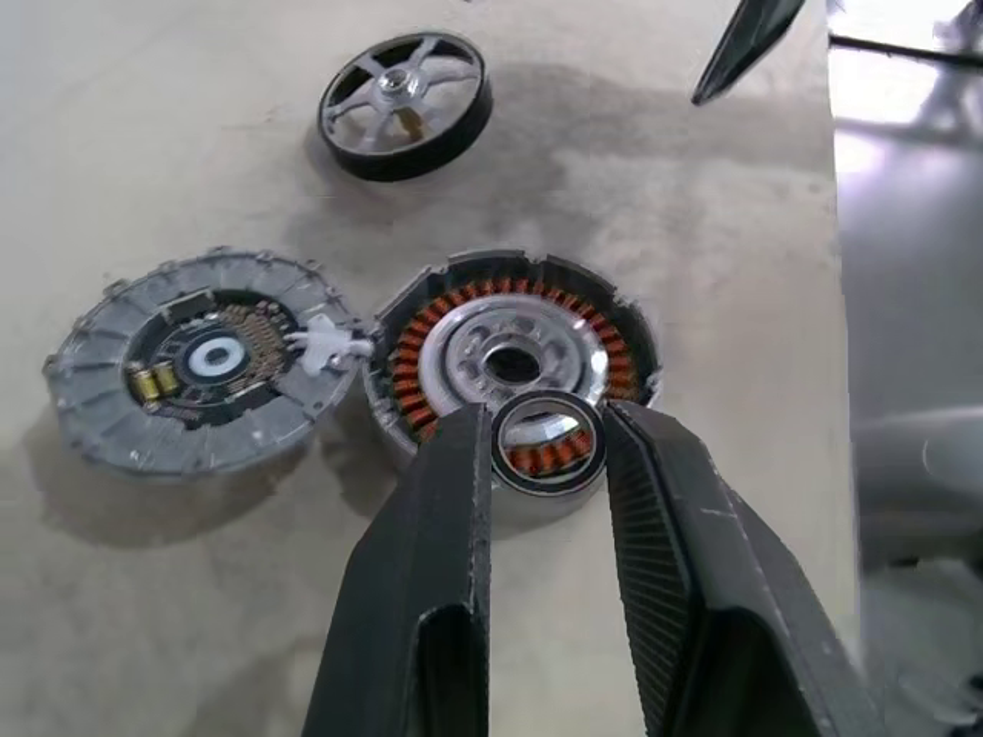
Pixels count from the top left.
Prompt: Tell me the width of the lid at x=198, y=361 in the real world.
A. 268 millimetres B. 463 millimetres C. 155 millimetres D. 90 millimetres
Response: D

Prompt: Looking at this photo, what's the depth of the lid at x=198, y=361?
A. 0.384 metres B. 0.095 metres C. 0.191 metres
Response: C

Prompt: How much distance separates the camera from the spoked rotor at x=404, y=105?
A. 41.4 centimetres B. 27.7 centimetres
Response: B

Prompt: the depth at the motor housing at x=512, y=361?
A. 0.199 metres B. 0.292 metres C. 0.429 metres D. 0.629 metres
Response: A

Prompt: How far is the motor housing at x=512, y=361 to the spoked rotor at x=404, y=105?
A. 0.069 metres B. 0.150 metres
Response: B

